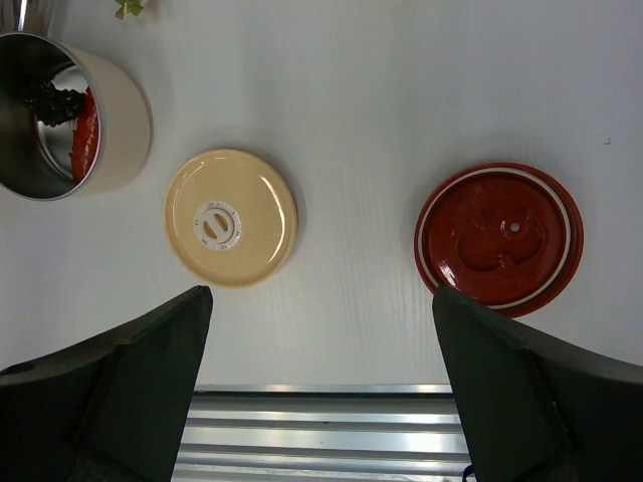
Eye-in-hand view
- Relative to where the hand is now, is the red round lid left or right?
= right
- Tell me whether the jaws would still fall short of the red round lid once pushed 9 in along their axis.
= No.
